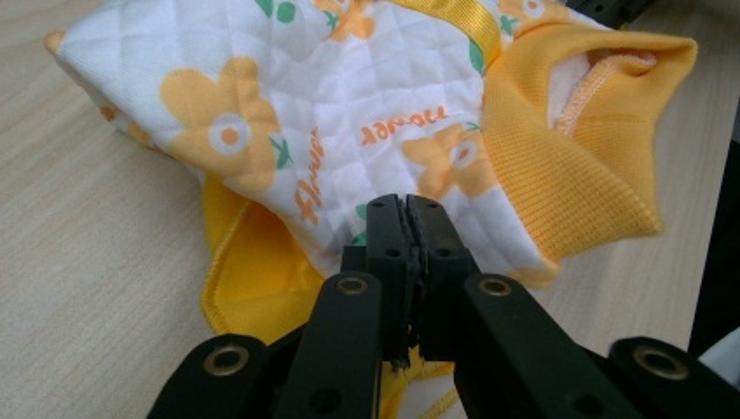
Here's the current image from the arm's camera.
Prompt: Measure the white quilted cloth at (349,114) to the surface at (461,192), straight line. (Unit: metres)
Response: ~0.037 metres

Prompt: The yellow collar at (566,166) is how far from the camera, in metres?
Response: ~0.091 metres

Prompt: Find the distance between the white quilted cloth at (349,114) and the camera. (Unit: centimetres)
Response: ~10.5 centimetres

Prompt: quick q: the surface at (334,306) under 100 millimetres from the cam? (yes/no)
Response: yes

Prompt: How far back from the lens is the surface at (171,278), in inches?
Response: ~4.3 inches

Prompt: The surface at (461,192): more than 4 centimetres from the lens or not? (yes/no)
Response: yes

